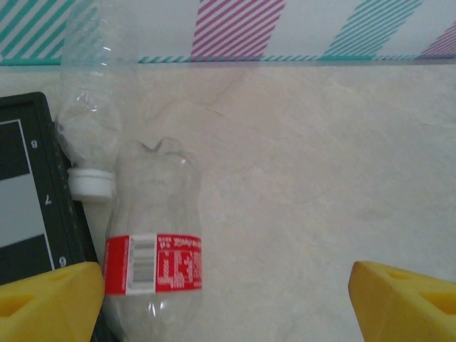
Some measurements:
Q: If you slide a card upward over the picture from the bottom, which of the white cap at <92, 185> or the red-white label at <153, 242> disappears sooner?
A: the red-white label
Q: If the photo is revealed on screen with a downward wipe, which of the red-white label at <153, 242> or the white cap at <92, 185> shows up first?
A: the white cap
Q: If a tool sits on the right side of the red-white label at <153, 242> in the camera's view and pushes it sideways, will the red-white label at <153, 242> move away from the gripper?
A: yes
Q: If you stood in front of the camera looking at it, would the white cap at <92, 185> be on your left?
A: no
